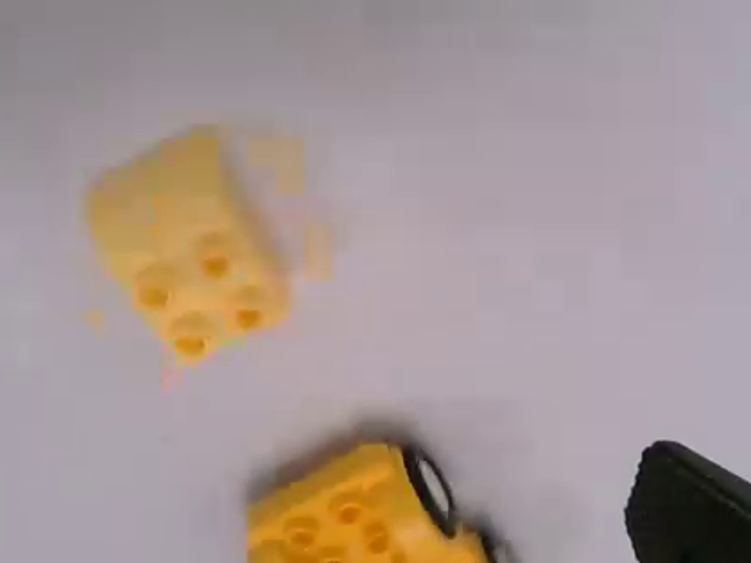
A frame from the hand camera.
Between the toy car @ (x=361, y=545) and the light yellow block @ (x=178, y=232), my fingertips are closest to the light yellow block.
